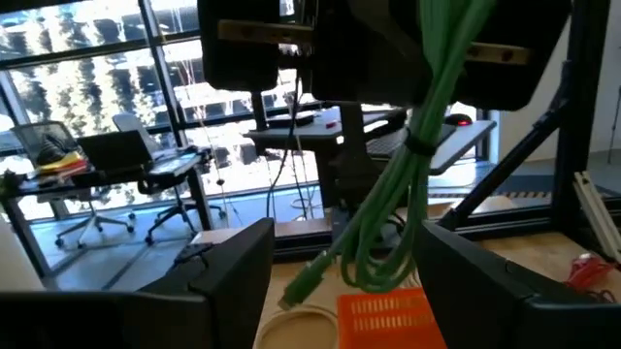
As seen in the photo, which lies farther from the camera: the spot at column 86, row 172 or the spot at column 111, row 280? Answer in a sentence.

Seen from the camera, of the spot at column 86, row 172 and the spot at column 111, row 280 the further one is the spot at column 111, row 280.

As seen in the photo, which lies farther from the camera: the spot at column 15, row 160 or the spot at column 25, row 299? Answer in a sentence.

Seen from the camera, of the spot at column 15, row 160 and the spot at column 25, row 299 the further one is the spot at column 15, row 160.

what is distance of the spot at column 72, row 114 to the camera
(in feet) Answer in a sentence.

The distance between the lens and the spot at column 72, row 114 is 10.5 ft.

